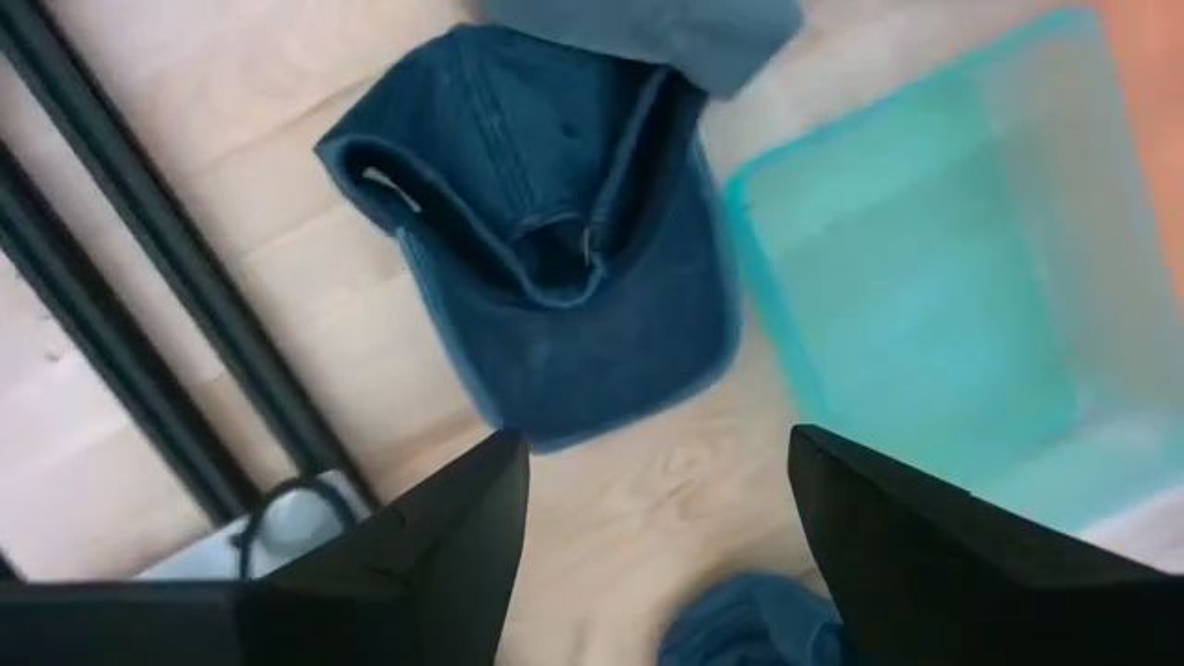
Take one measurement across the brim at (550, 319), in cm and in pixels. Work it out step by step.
Real span ≈ 14.7 cm
Edge pixels: (447, 349), (734, 268)
Span in the image = √((734 - 447)² + (349 - 268)²) = 298 px
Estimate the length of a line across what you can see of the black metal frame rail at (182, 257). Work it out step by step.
Real span ≈ 2.7 cm
Edge pixels: (161, 273), (204, 241)
Span in the image = √((204 - 161)² + (273 - 241)²) = 54 px
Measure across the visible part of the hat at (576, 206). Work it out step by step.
Real span ≈ 14.7 cm
Edge pixels: (426, 301), (694, 133)
Span in the image = √((694 - 426)² + (301 - 133)²) = 316 px
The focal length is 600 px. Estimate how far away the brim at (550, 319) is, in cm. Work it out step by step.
Distance from the camera = focal length × real span / span in the image = 600 × 14.7 / 298 = 29.6 cm
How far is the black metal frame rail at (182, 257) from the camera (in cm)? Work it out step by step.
Distance from the camera = focal length × real span / span in the image = 600 × 2.7 / 54 = 30.0 cm
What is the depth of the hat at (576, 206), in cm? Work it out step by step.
Distance from the camera = focal length × real span / span in the image = 600 × 14.7 / 316 = 27.9 cm
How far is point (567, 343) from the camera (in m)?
0.317
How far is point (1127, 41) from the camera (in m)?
0.333
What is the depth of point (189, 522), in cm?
34.0
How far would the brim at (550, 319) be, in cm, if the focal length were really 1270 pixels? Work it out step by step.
Distance from the camera = focal length × real span / span in the image = 1270 × 14.7 / 298 = 62.6 cm
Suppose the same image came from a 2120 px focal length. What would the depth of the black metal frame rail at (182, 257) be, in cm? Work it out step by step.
Distance from the camera = focal length × real span / span in the image = 2120 × 2.7 / 54 = 106.0 cm
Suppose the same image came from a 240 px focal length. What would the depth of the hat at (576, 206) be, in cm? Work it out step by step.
Distance from the camera = focal length × real span / span in the image = 240 × 14.7 / 316 = 11.2 cm
